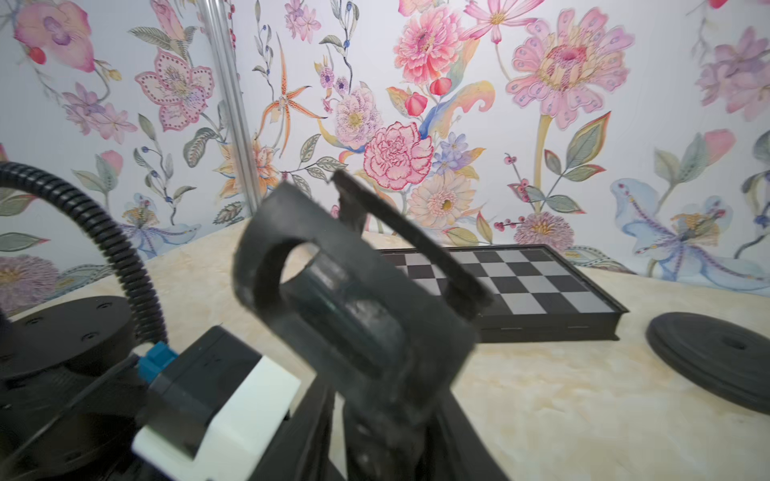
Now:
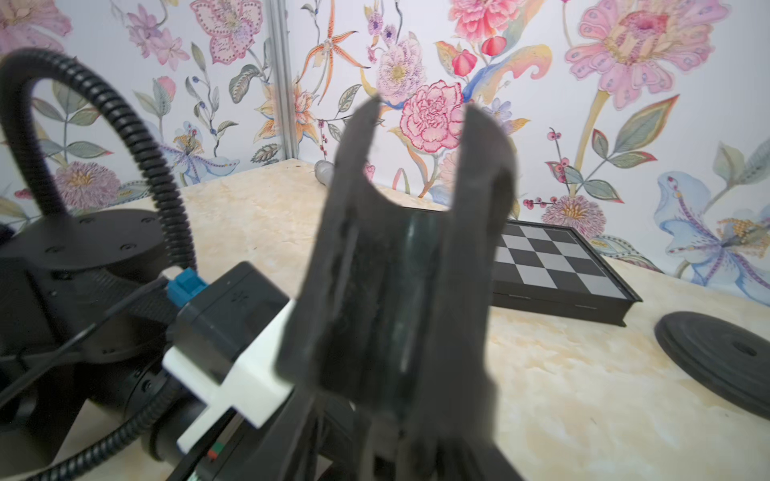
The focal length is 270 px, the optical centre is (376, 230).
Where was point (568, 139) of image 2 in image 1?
[523, 161]
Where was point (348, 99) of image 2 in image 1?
[309, 149]
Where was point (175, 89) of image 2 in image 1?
[122, 162]
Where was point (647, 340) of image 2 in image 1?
[643, 350]
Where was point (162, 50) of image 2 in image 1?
[105, 125]
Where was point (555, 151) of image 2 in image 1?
[514, 174]
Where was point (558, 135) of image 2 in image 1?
[514, 159]
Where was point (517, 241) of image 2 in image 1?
[497, 268]
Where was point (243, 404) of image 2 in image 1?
moved
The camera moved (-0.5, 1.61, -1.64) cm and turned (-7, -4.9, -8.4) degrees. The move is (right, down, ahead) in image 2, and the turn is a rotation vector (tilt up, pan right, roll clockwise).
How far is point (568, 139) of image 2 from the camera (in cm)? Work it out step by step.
Match in image 1: (523, 161)
Lens distortion: small
Without the rotation = (523, 161) rotated by (7, 4.9, 8.4) degrees = (573, 146)
Parallax in y = 146 − 139 = 7 px, too small to triangulate
Depth by eye ≈ 44.2 cm
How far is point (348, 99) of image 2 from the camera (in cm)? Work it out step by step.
Match in image 1: (309, 149)
Lens distortion: small, but non-square pixels can throw off triangulation
Depth by eye ≈ 63.7 cm
